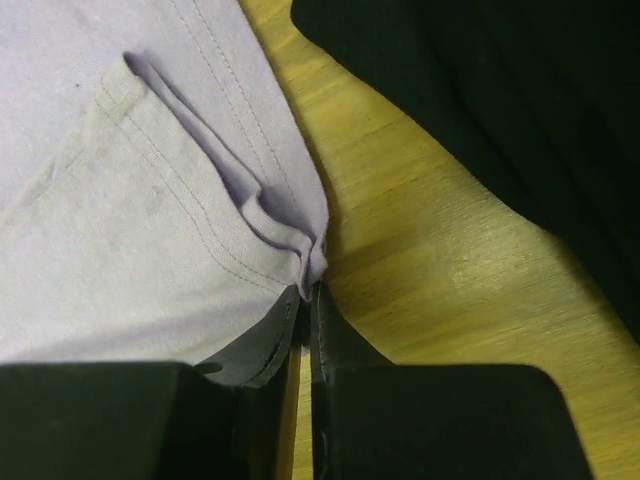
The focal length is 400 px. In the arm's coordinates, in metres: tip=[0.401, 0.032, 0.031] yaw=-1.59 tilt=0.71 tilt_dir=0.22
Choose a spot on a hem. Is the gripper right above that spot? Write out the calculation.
Hem: at (300, 250)
Where the gripper would land: (309, 292)
Error right in the picture: about -0.002 m
Error up in the picture: about 0.017 m
Picture right, in the arm's axes = (cos(yaw), sin(yaw)) = (cos(-1.59), sin(-1.59)) = (-0.019, -1.000)
Picture up, in the arm's axes = (-sin(yaw), cos(yaw)) = (1.000, -0.019)
Move = error right * picture right + error up * picture up = -0.002 * (-0.019, -1.000) + 0.017 * (1.000, -0.019) = (0.017, 0.002) m
Target = tip + move = (0.401, 0.032) + (0.017, 0.002) = (0.418, 0.034) m
Distance to move = sqrt(0.017^2 + 0.002^2) = 0.017 m
Lined up (within 0.02 m)? 0.017 < 0.02, so yes
